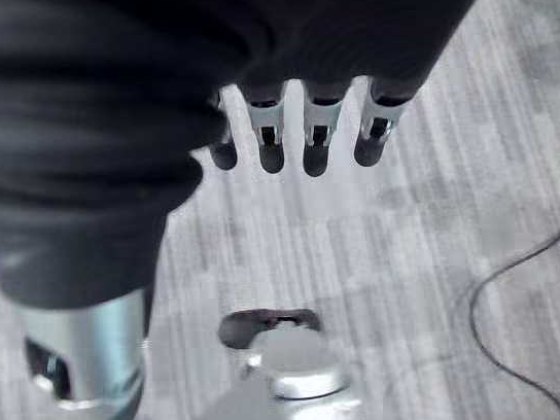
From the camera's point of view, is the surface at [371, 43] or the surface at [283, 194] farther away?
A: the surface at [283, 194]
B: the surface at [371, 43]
A
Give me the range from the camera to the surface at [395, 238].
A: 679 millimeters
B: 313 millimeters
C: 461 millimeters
A
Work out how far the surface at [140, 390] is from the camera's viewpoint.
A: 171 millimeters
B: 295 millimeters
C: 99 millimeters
A
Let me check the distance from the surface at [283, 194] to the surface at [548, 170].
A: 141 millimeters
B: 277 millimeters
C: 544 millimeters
C
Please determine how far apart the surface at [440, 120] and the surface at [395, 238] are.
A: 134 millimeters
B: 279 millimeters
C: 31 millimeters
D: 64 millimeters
B
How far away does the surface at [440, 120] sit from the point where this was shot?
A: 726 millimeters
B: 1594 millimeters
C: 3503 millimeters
A
